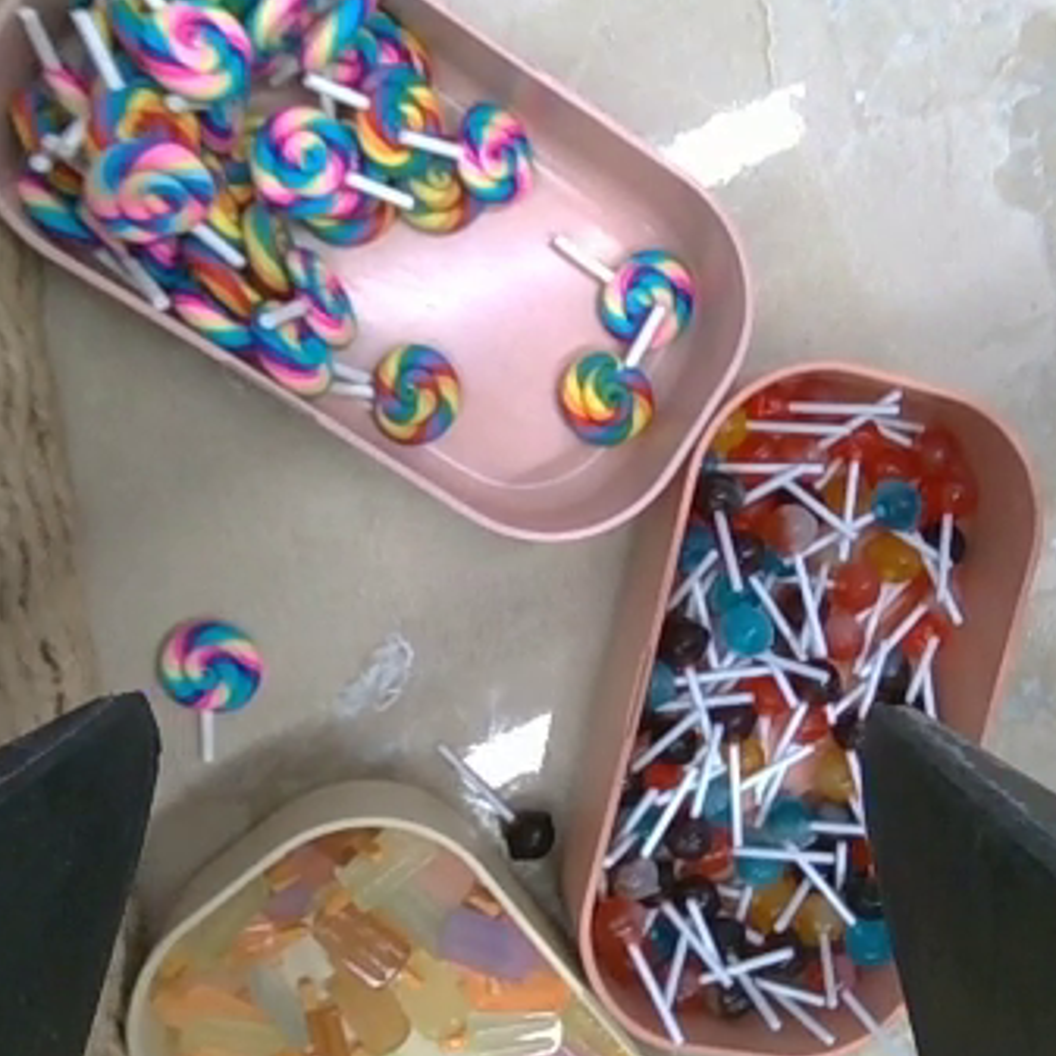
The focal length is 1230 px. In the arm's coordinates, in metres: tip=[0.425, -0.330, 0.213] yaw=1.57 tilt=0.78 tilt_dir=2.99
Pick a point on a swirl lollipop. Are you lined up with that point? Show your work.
Swirl lollipop: at (208, 662)
Going straight down, the gripper lands at: (423, 557)
Offset right in the picture ~ -0.058 m
Offset up in the picture ~ -0.027 m
Picture right, in the arm's axes = (cos(yaw), sin(yaw)) = (cos(1.57), sin(1.57)) = (0.001, 1.000)
Picture up, in the arm's axes = (-sin(yaw), cos(yaw)) = (-1.000, 0.001)
Move = offset right * picture right + offset up * picture up = -0.058 * (0.001, 1.000) + (-0.027) * (-1.000, 0.001) = (0.027, -0.058) m
Goal = tip + move = (0.425, -0.330) + (0.027, -0.058) = (0.452, -0.388) m
Distance to move = sqrt(0.027**2 + (-0.058)**2) = 0.064 m
Lined up (within 0.02 m)? 0.064 >= 0.02, so no
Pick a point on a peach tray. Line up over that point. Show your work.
Peach tray: at (484, 292)
Going straight down, the gripper lands at: (423, 557)
Offset right in the picture ~ 0.016 m
Offset up in the picture ~ 0.073 m
Picture right, in the arm's axes = (cos(yaw), sin(yaw)) = (cos(1.57), sin(1.57)) = (0.001, 1.000)
Picture up, in the arm's axes = (-sin(yaw), cos(yaw)) = (-1.000, 0.001)
Move = offset right * picture right + offset up * picture up = 0.016 * (0.001, 1.000) + 0.073 * (-1.000, 0.001) = (-0.073, 0.016) m
Goal = tip + move = (0.425, -0.330) + (-0.073, 0.016) = (0.352, -0.314) m
Distance to move = sqrt((-0.073)**2 + 0.016**2) = 0.075 m
Lined up before the move (within 0.02 m)? 0.075 >= 0.02, so no
